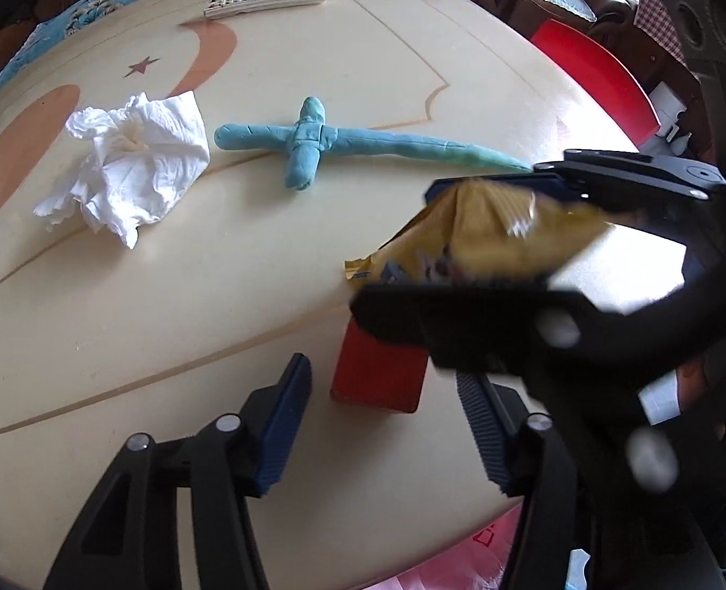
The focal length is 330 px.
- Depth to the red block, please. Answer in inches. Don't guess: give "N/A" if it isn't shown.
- around 4.2 inches
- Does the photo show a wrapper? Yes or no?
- yes
